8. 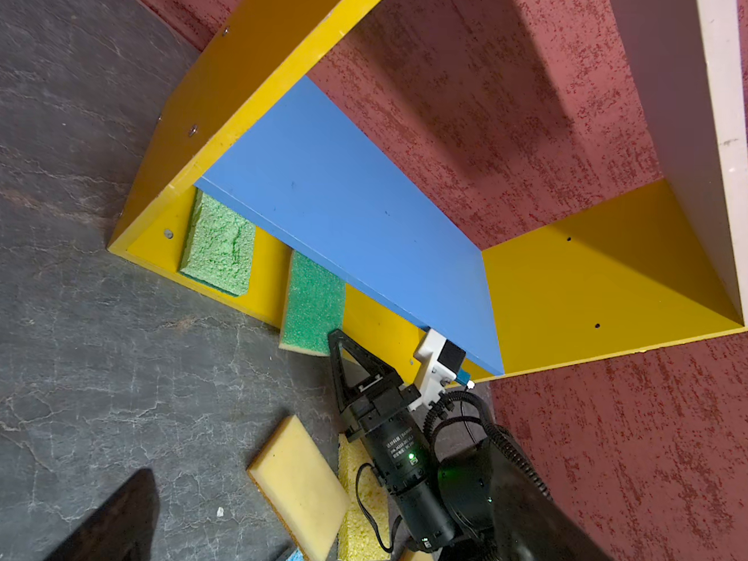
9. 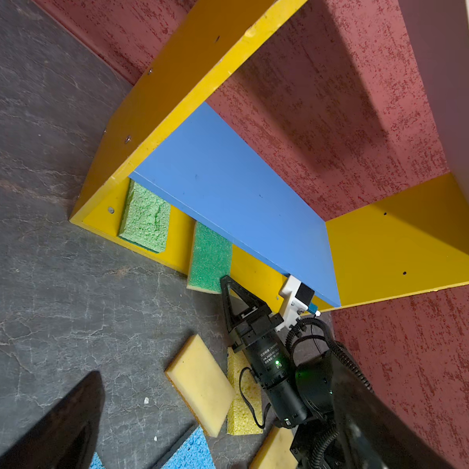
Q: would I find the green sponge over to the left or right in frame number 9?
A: left
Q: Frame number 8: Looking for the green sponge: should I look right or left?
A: left
